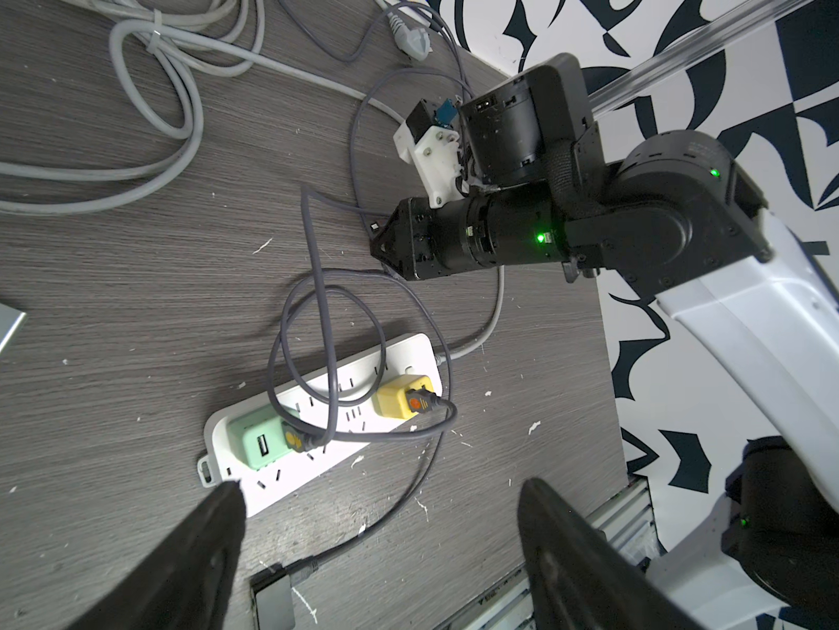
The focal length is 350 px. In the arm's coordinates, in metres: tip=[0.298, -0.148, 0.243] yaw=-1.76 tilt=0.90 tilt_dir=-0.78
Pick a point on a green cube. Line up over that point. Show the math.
Green cube: at (257, 444)
Going straight down, the gripper lands at: (217, 436)
Gap right in the image ~ 0.017 m
Gap up in the image ~ -0.002 m
Image right, in the arm's axes = (cos(yaw), sin(yaw)) = (cos(-1.76), sin(-1.76)) = (-0.188, -0.982)
Image up, in the arm's axes = (-sin(yaw), cos(yaw)) = (0.982, -0.188)
Move = gap right * image right + gap up * image up = 0.017 * (-0.188, -0.982) + (-0.002) * (0.982, -0.188) = (-0.005, -0.016) m
Target = tip + move = (0.298, -0.148) + (-0.005, -0.016) = (0.293, -0.164) m
Length of the move = sqrt((-0.005)**2 + (-0.016)**2) = 0.017 m
Already lined up (within 0.02 m)? 0.017 < 0.02, so yes
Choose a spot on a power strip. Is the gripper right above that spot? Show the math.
Power strip: at (407, 349)
Going straight down, the gripper lands at: (217, 436)
Gap right in the image ~ 0.178 m
Gap up in the image ~ 0.071 m
Image right, in the arm's axes = (cos(yaw), sin(yaw)) = (cos(-1.76), sin(-1.76)) = (-0.188, -0.982)
Image up, in the arm's axes = (-sin(yaw), cos(yaw)) = (0.982, -0.188)
Move = gap right * image right + gap up * image up = 0.178 * (-0.188, -0.982) + 0.071 * (0.982, -0.188) = (0.036, -0.188) m
Target = tip + move = (0.298, -0.148) + (0.036, -0.188) = (0.334, -0.336) m
Length of the move = sqrt(0.036**2 + (-0.188)**2) = 0.191 m
Lined up (within 0.02 m)? 0.191 >= 0.02, so no
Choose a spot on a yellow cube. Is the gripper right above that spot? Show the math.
Yellow cube: at (399, 404)
Going straight down, the gripper lands at: (217, 436)
Gap right in the image ~ 0.135 m
Gap up in the image ~ 0.020 m
Image right, in the arm's axes = (cos(yaw), sin(yaw)) = (cos(-1.76), sin(-1.76)) = (-0.188, -0.982)
Image up, in the arm's axes = (-sin(yaw), cos(yaw)) = (0.982, -0.188)
Move = gap right * image right + gap up * image up = 0.135 * (-0.188, -0.982) + 0.020 * (0.982, -0.188) = (-0.006, -0.136) m
Target = tip + move = (0.298, -0.148) + (-0.006, -0.136) = (0.292, -0.284) m
Length of the move = sqrt((-0.006)**2 + (-0.136)**2) = 0.136 m
Lined up (within 0.02 m)? 0.136 >= 0.02, so no
